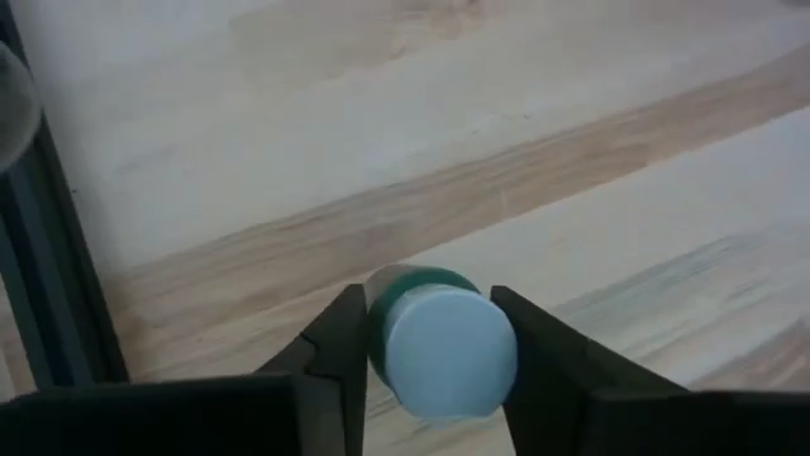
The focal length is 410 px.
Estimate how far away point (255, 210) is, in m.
0.172
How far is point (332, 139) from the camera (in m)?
0.177
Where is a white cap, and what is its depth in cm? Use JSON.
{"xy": [448, 333], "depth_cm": 7.9}
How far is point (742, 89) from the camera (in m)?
0.194
